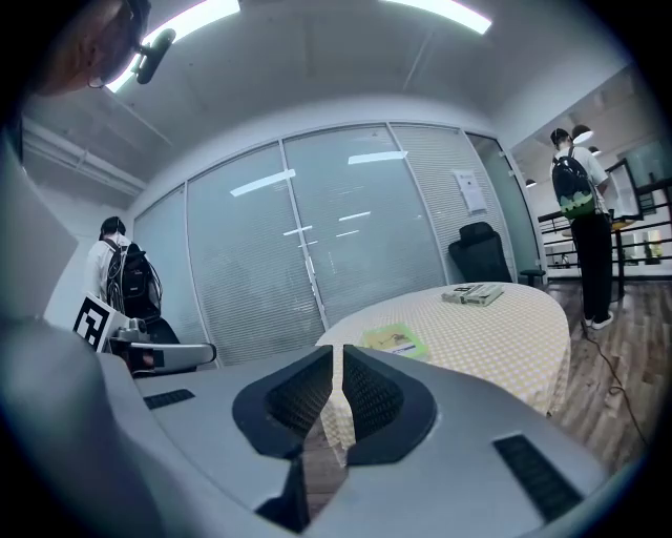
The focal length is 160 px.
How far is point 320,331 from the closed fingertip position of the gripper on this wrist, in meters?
1.17

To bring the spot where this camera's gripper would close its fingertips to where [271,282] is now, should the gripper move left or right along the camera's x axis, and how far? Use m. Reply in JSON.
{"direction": "left", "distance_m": 0.505}

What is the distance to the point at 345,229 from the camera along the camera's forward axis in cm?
122.1

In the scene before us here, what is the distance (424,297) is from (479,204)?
1.34 metres

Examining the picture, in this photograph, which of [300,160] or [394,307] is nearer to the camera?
[394,307]

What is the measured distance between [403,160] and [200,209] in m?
1.98

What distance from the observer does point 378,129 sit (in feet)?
4.17

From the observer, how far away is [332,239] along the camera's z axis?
1214 millimetres

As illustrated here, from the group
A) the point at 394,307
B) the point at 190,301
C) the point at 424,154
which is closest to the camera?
the point at 394,307

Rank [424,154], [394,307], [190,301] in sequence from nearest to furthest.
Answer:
1. [394,307]
2. [190,301]
3. [424,154]

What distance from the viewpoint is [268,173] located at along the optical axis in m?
1.21

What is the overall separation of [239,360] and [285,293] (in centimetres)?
76.1

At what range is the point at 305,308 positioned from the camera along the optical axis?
118.8 cm

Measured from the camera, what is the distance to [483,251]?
3.515 ft

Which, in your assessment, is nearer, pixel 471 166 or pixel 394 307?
pixel 394 307

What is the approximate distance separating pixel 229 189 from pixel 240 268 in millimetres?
739

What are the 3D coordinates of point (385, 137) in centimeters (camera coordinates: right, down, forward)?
(48.0, -130.6, 127.1)

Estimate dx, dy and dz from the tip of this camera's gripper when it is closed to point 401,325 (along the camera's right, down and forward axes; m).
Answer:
(0.246, 0.155, 0.442)

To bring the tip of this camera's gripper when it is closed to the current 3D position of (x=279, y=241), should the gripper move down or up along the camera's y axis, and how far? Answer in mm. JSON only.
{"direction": "up", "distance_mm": 272}

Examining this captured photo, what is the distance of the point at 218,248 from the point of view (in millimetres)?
1171

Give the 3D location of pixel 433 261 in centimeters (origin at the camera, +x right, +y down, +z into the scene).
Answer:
(81.9, -6.8, 124.0)

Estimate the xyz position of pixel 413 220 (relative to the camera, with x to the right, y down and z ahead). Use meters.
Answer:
(0.645, -0.416, 1.246)

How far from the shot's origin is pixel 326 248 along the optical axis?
1210 millimetres

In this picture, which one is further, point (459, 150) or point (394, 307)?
point (459, 150)

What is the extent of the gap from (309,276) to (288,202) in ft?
2.07

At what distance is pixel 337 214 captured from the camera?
1222 mm

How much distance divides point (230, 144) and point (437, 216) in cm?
214.1
